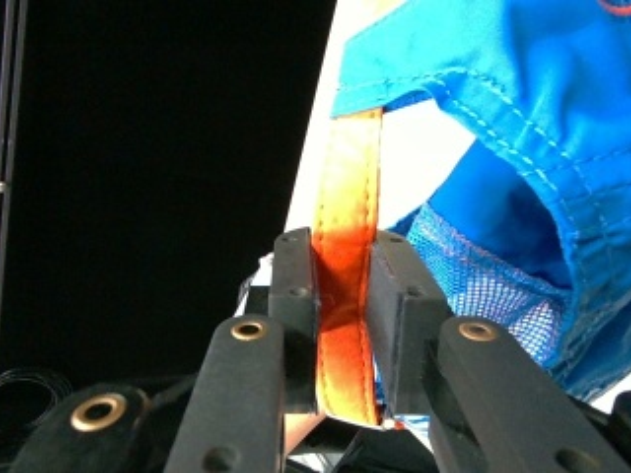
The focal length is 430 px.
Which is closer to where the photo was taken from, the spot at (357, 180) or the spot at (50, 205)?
The spot at (357, 180) is the nearer one.
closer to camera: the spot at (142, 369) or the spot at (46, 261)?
The spot at (46, 261) is the nearer one.
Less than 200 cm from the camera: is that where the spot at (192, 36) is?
Yes.
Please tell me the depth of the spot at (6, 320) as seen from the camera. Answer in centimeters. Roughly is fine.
Its depth is about 114 cm.
